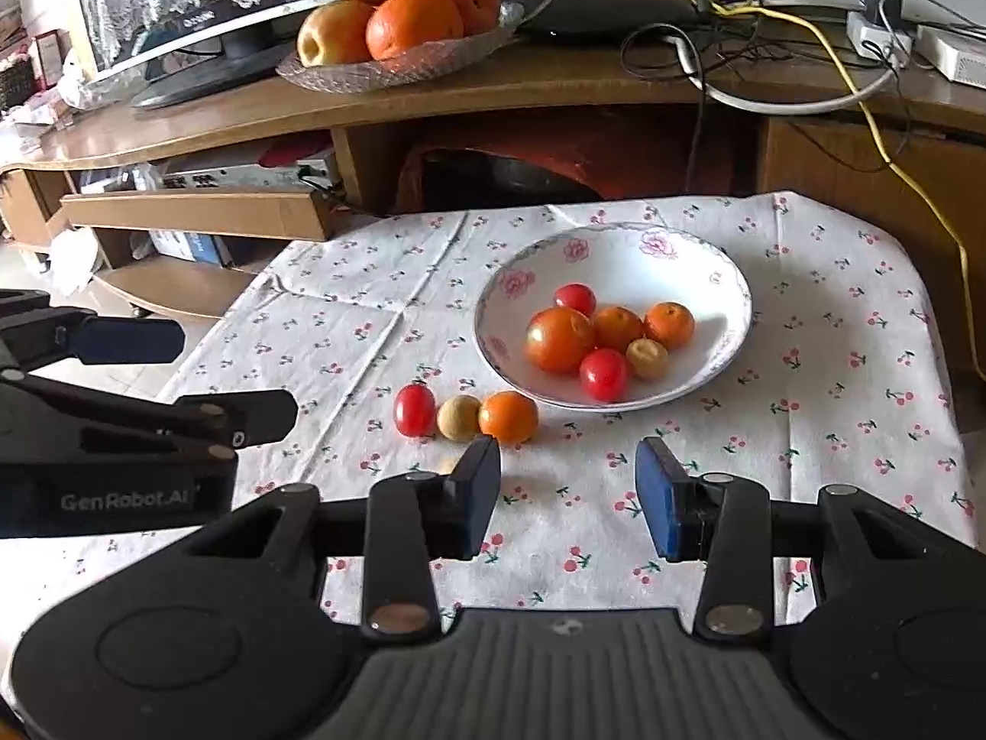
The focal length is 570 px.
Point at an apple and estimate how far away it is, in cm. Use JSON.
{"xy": [331, 33], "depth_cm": 42.1}
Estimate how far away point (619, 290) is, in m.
0.406
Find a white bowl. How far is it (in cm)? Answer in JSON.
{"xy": [636, 267], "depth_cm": 41.3}
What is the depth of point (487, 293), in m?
0.382
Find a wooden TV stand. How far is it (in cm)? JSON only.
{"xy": [975, 123], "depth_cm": 35.3}
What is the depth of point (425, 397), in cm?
33.3
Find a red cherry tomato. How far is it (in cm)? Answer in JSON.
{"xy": [602, 371], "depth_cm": 31.4}
